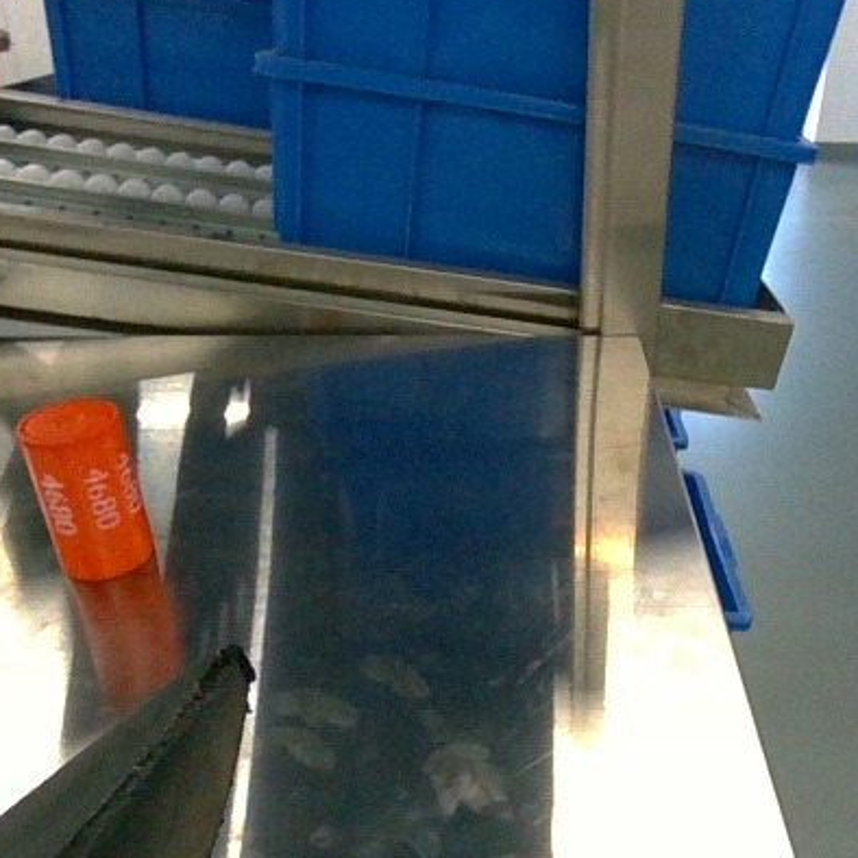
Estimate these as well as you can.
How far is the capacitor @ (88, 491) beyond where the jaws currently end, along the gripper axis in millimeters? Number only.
280
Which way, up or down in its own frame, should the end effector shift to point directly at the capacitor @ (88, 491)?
down
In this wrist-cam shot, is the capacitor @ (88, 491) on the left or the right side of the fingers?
left
